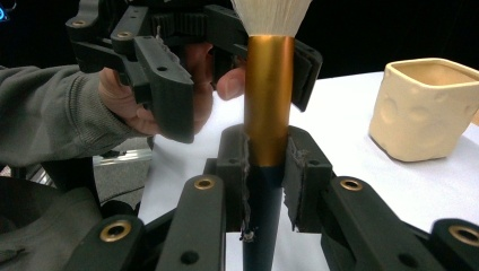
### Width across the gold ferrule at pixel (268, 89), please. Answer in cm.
~1.5 centimetres

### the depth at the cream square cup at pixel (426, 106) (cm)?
~26.6 centimetres

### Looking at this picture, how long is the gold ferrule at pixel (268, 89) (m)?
~0.042 metres

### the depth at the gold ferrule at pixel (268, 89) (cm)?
~7.8 centimetres

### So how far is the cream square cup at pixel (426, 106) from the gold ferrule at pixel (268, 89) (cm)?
~27.1 centimetres

